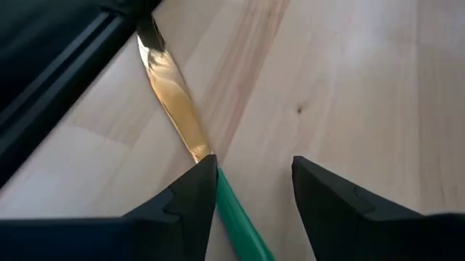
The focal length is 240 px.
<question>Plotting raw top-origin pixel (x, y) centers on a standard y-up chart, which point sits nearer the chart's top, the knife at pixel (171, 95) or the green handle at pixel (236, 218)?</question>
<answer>the green handle</answer>
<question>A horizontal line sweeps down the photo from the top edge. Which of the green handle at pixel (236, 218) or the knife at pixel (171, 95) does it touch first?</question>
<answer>the knife</answer>
